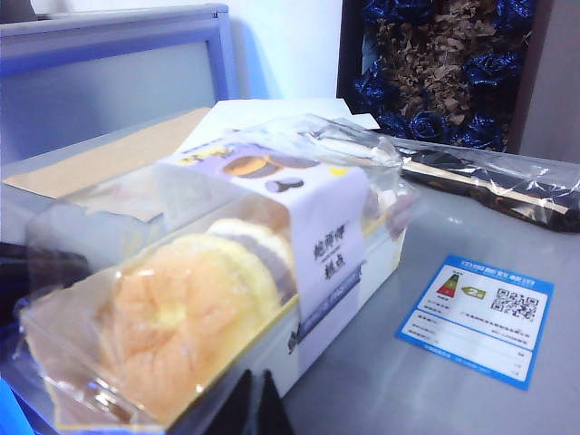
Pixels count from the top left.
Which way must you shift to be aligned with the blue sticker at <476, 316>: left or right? Looks like right.
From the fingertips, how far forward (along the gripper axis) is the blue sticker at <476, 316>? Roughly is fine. About 2 inches along the axis.
